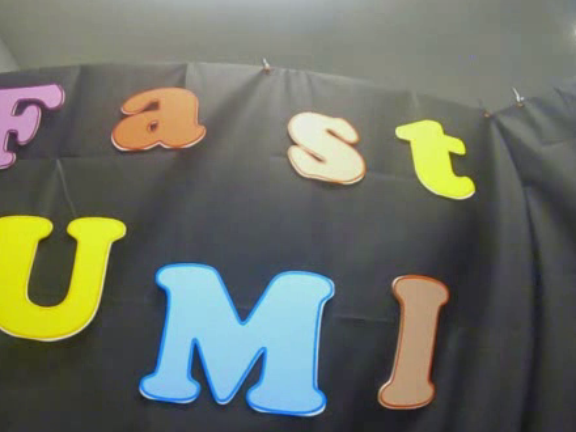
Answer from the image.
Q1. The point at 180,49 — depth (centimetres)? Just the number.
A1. 226.6

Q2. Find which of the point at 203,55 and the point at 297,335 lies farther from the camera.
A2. point at 203,55

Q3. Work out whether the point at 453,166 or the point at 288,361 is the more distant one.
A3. point at 453,166

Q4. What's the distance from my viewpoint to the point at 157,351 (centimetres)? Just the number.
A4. 75.6

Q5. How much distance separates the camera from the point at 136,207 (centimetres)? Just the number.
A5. 91.7

